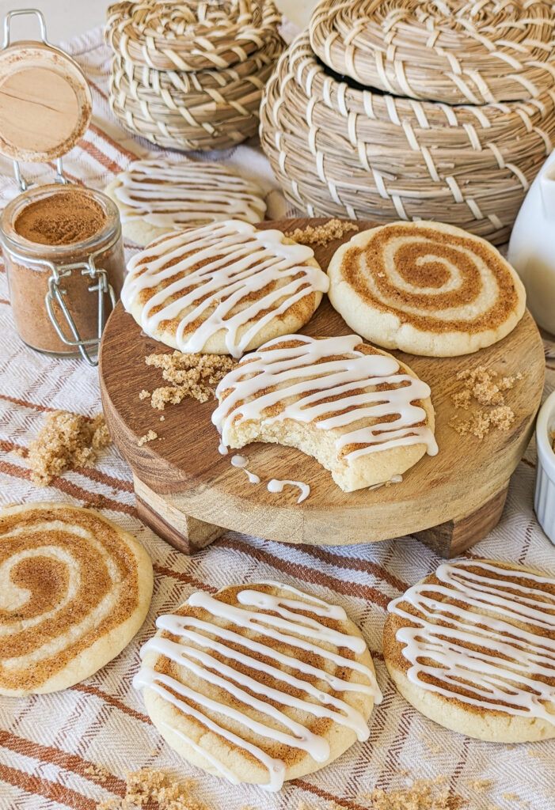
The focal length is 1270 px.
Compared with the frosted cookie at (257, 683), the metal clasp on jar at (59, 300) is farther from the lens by 9.4 cm.
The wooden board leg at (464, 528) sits 56.3 cm from the camera.
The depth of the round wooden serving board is 51.8 cm.
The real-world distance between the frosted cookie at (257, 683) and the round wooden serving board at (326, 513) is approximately 7.4 cm.
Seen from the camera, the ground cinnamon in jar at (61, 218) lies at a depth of 62.7 cm.
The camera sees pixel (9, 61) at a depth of 63.3 cm.
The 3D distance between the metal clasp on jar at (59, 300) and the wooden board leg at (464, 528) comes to 21.9 cm.
